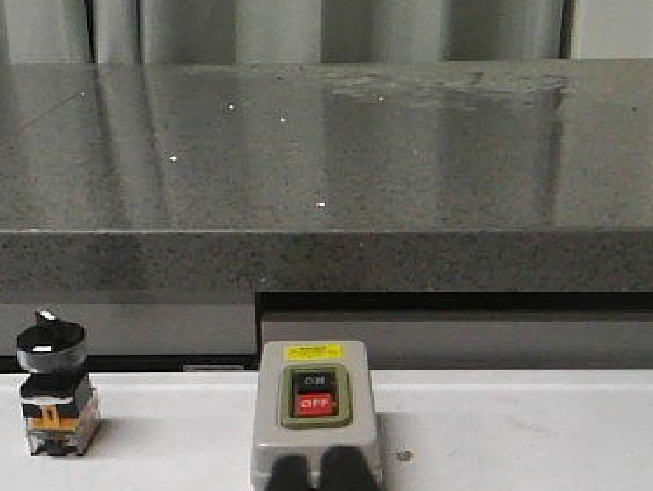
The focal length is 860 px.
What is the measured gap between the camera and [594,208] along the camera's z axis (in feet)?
1.781

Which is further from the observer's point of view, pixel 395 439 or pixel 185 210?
pixel 185 210

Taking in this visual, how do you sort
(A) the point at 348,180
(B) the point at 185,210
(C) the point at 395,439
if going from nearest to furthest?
(C) the point at 395,439 < (B) the point at 185,210 < (A) the point at 348,180

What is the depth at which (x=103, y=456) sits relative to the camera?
452 mm

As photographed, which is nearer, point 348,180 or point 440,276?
point 440,276

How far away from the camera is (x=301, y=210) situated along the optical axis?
0.542 metres

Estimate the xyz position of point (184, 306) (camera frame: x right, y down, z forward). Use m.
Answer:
(-0.089, 0.038, 0.533)

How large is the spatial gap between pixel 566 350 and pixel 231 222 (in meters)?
0.226

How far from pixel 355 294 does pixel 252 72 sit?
54.6 centimetres

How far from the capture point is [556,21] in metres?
1.093

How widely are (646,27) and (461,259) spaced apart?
717 mm

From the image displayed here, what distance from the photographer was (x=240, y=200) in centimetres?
56.5

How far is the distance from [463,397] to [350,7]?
71.5 centimetres

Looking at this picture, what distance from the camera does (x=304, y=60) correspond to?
1.100 m

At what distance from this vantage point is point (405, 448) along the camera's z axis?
46.2 centimetres

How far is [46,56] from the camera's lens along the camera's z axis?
107.4 cm

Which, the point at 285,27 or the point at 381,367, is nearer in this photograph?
the point at 381,367

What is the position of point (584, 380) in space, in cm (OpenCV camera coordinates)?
(15.9, 8.3, 53.2)

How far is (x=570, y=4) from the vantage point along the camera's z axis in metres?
1.095

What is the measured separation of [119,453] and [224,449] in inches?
2.20

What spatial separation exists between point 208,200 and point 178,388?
12.6 cm

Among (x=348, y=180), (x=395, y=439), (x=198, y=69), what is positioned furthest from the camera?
(x=198, y=69)

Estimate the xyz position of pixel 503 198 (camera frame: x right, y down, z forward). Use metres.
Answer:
(0.115, -0.030, 0.564)
